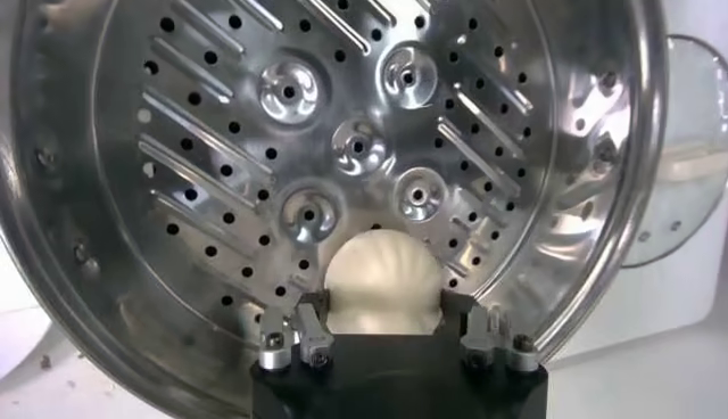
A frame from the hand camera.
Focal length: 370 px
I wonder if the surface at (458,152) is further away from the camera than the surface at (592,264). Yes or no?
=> Yes
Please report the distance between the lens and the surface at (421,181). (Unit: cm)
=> 24.6
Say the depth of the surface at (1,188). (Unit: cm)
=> 13.7
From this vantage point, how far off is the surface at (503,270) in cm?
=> 27.1
